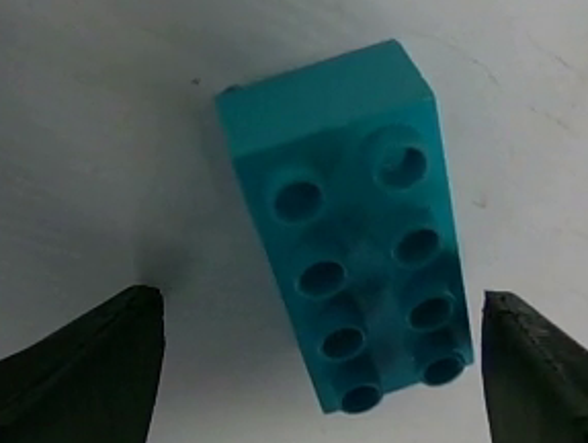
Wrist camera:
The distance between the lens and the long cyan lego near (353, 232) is 12.5 cm.
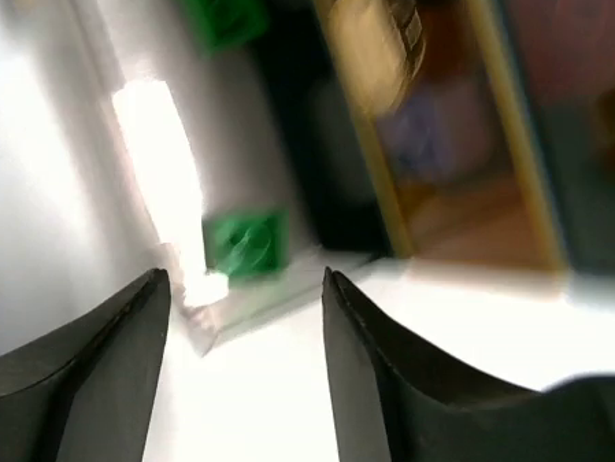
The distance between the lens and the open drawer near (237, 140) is 27.2 cm.
